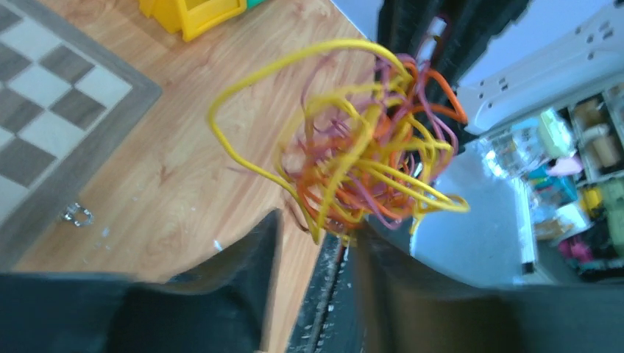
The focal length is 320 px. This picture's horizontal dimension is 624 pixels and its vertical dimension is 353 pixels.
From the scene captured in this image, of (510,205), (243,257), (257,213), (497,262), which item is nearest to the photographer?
(243,257)

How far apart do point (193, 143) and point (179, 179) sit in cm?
4.6

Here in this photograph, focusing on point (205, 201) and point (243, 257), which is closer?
point (243, 257)

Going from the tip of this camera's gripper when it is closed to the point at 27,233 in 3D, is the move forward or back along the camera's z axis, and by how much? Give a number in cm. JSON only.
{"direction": "forward", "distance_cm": 7.5}

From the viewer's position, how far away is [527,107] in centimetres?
41.1

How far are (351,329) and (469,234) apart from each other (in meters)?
0.380

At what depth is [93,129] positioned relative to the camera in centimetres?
27.2

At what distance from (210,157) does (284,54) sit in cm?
22.9

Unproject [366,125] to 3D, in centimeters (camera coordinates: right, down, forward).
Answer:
(1.7, -1.9, 10.9)

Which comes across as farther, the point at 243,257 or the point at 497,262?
the point at 497,262

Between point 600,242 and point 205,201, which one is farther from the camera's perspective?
point 600,242

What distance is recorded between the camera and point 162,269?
291mm

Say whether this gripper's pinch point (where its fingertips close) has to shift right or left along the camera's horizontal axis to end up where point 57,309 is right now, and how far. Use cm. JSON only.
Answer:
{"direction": "left", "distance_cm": 2.5}

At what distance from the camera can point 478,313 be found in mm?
39

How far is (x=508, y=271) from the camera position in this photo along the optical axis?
70.7cm

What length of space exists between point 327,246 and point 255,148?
0.162m

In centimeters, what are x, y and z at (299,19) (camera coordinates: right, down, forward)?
(-3.2, -27.8, 55.0)

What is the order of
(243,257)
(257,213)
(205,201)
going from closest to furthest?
(243,257), (205,201), (257,213)

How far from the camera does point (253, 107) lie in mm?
422

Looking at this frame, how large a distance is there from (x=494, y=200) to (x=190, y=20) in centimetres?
76.7

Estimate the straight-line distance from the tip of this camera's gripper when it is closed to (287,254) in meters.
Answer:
0.242

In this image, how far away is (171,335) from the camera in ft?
0.137

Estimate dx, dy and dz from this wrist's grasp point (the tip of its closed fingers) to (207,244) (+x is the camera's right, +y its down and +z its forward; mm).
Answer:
(-111, 49, 175)

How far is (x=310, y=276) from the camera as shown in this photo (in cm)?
39.1

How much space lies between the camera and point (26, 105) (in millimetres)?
248

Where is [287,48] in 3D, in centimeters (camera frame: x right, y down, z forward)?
(-4.8, -20.9, 50.5)

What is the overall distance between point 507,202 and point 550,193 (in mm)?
3221
